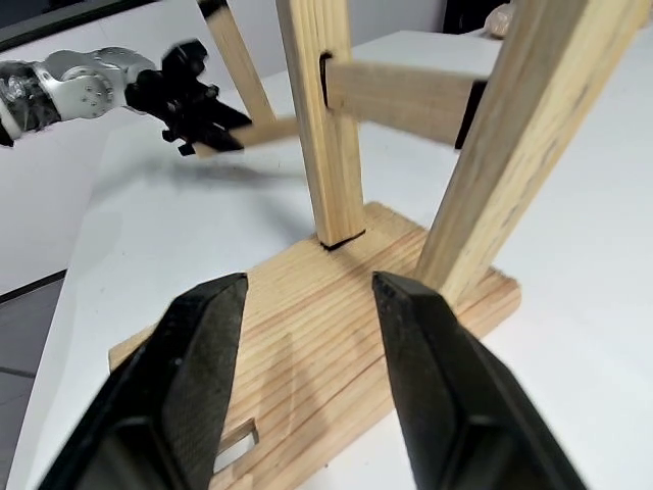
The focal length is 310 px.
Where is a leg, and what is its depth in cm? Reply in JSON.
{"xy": [561, 51], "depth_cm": 7.5}
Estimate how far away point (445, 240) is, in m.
0.127
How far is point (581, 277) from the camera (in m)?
0.190
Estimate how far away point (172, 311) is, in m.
0.072
